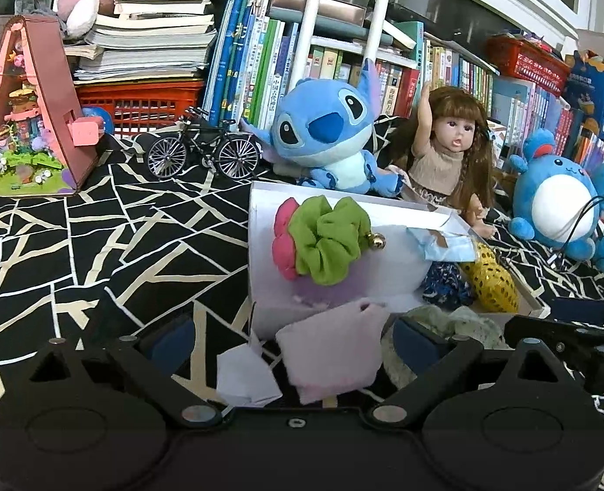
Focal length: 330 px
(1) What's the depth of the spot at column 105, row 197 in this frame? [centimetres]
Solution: 35.3 cm
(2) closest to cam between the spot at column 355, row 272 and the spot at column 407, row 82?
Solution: the spot at column 355, row 272
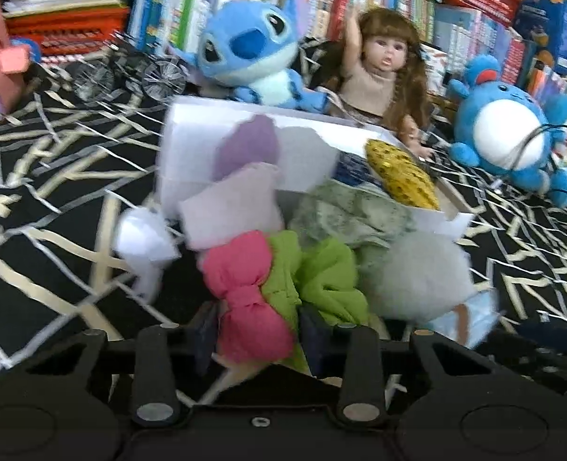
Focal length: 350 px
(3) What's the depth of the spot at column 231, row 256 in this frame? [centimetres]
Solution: 15.5 cm
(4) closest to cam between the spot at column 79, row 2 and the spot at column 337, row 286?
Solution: the spot at column 337, row 286
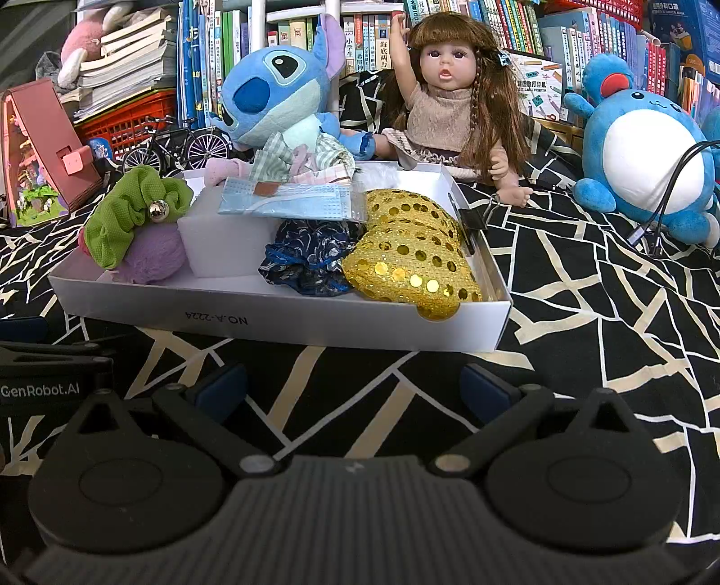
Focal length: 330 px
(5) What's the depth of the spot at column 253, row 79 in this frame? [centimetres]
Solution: 30.8 cm
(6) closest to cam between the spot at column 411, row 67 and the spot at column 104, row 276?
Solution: the spot at column 104, row 276
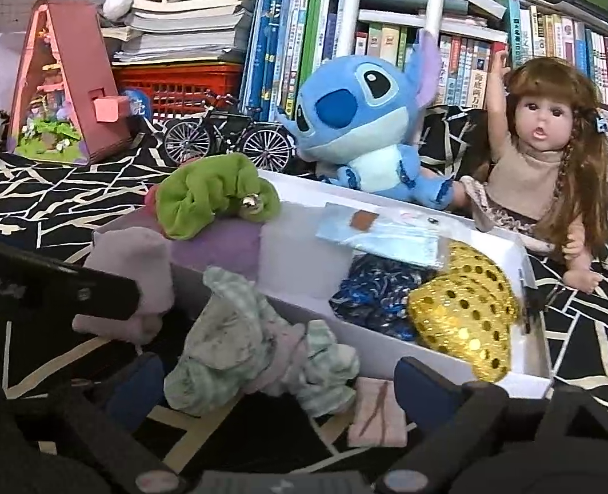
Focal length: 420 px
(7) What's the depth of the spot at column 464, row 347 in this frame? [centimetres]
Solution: 20.8 cm
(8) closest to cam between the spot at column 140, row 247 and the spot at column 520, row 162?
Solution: the spot at column 140, row 247
